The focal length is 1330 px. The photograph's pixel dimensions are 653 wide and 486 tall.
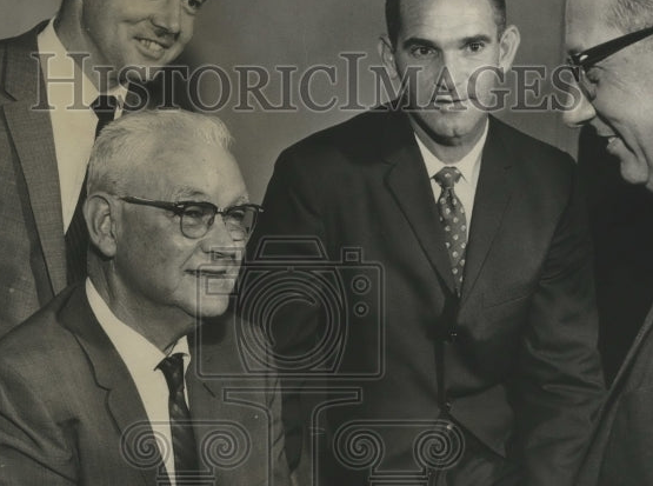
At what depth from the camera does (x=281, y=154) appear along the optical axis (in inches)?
139

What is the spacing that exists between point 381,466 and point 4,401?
38.9 inches

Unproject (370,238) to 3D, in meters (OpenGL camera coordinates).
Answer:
(0.11, 0.01, -3.50)

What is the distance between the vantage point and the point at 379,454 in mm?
3485

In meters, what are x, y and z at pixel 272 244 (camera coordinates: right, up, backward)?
(-0.14, 0.00, -3.50)

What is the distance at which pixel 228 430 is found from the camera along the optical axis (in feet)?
11.1

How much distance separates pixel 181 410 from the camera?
11.0 feet

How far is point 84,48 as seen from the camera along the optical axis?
11.6ft

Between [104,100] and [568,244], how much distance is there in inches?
50.4

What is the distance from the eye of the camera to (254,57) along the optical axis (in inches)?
140

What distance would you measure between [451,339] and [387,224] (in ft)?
1.13

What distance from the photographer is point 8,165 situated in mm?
3467

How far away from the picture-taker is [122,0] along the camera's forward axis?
11.6 ft

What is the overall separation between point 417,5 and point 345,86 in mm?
281

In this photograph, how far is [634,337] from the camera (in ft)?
11.2

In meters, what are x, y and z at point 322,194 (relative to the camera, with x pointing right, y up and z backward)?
(-0.01, 0.13, -3.53)

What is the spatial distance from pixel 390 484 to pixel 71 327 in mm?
925

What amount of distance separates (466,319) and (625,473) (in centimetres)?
58
